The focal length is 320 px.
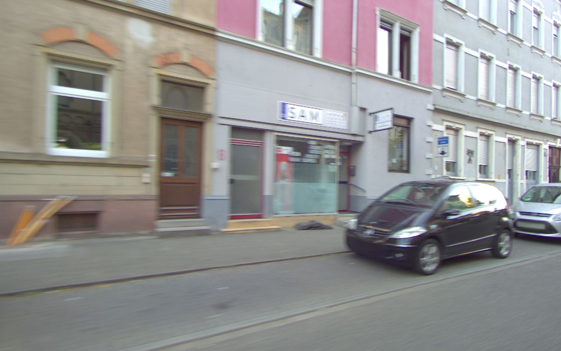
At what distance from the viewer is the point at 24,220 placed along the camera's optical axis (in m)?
6.37

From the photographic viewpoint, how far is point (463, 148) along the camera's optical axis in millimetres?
14192

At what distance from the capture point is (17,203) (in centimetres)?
633

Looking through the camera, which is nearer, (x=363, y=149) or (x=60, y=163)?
(x=60, y=163)

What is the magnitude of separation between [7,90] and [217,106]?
166 inches

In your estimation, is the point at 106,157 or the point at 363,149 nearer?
the point at 106,157

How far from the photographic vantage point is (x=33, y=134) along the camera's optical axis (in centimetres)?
646

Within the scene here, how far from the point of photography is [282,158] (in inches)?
376

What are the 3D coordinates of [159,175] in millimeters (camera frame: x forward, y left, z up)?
(7896, 2981, 9)

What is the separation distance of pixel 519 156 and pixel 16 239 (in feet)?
68.8

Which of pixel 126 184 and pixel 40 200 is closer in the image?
pixel 40 200

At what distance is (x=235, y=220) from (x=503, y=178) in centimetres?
1459

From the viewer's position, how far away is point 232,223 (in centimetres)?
850

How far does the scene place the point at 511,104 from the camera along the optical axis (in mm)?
16757

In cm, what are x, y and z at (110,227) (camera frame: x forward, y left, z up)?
(712, 378, -110)

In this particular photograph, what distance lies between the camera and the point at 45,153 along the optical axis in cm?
655

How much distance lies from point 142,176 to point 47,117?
2165 millimetres

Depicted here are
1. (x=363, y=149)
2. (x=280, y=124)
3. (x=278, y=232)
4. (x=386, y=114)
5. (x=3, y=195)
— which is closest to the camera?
(x=3, y=195)

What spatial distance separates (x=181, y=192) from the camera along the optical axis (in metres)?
8.13

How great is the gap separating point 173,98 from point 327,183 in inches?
243

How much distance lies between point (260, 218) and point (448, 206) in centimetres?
470

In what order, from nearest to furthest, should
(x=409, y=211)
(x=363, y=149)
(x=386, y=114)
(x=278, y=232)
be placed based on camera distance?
(x=409, y=211)
(x=278, y=232)
(x=386, y=114)
(x=363, y=149)

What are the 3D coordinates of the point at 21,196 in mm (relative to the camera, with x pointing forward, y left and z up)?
(6352, 5099, -401)
